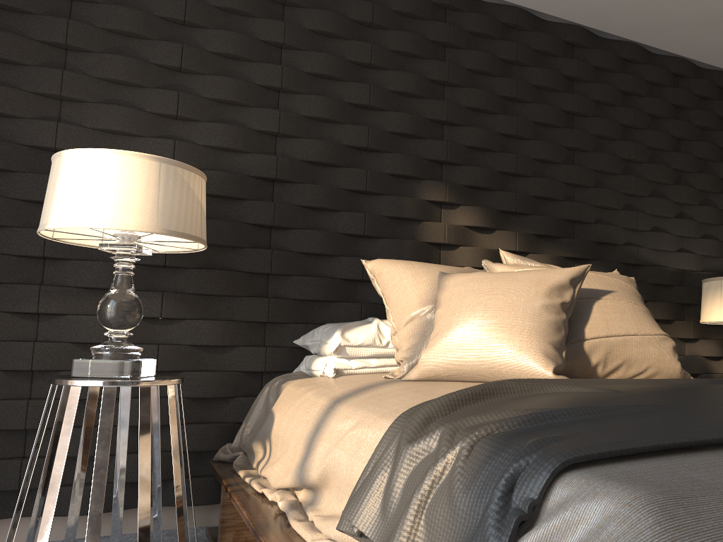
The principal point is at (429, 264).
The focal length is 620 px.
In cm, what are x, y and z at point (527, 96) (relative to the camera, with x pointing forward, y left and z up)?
(323, -51, 88)

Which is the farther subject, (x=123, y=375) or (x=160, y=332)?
(x=160, y=332)

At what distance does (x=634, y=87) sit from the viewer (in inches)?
140

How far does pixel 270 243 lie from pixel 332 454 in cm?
131

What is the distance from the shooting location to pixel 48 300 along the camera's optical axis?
2194 mm

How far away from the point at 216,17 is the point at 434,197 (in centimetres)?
120

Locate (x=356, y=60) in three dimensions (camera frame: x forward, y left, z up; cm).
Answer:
(282, 33, 93)

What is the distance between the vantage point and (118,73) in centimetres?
237

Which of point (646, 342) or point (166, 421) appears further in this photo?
point (166, 421)

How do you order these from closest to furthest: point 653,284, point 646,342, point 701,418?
point 701,418 → point 646,342 → point 653,284

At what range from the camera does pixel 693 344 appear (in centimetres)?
360

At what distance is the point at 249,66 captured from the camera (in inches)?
103

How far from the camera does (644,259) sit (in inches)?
137

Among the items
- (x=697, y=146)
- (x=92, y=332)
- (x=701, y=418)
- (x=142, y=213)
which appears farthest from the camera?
(x=697, y=146)

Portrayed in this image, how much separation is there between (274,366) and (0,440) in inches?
37.1

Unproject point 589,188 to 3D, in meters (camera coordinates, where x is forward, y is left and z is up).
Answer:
(3.37, -0.86, 0.41)

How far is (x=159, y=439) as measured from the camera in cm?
202

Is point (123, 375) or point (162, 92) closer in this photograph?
point (123, 375)

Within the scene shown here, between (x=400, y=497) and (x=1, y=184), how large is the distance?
1960 mm

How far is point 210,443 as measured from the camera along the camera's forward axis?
2372mm

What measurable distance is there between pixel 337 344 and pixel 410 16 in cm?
172

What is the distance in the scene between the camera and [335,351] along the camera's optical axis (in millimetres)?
2145

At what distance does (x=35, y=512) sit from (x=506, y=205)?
2249 millimetres
